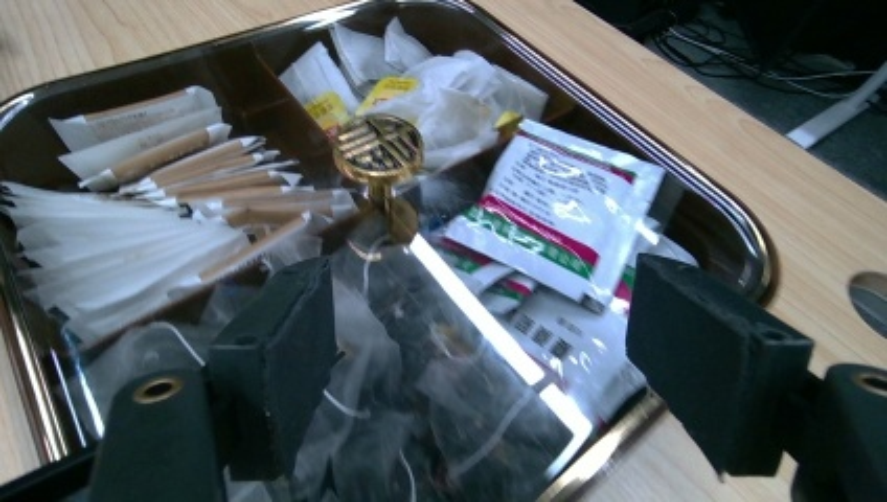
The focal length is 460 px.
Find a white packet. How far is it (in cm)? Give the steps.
Pixel: (561, 208)
Opposite edges: (493, 172), (634, 242)
Size in pixels = √((634 − 493)² + (242 − 172)²) = 157 px
Physical size ≈ 6.6 cm
Distance = focal length × physical size / size in pixels = 460 × 6.6 / 157 = 19.3 cm
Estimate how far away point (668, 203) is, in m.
0.222
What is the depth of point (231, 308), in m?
0.158
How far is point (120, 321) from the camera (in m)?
0.150
